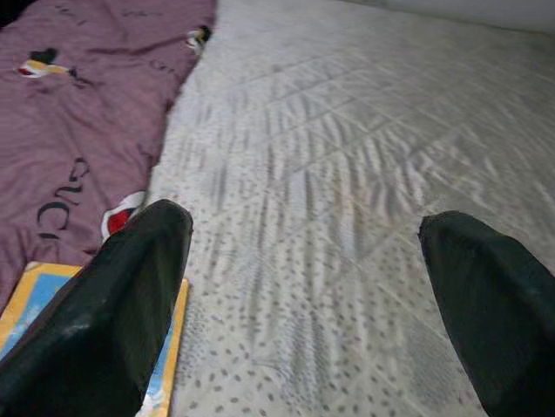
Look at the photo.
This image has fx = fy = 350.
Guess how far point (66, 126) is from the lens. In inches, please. 22.6 in
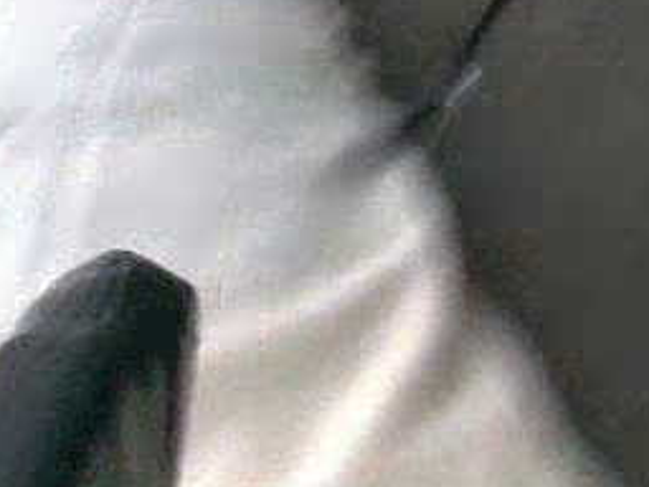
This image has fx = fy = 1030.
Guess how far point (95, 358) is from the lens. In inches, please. 3.0 in
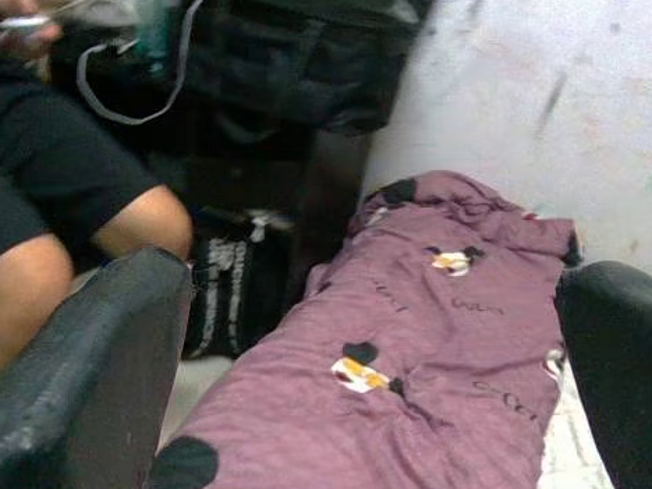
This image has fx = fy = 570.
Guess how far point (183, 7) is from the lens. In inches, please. 42.9 in
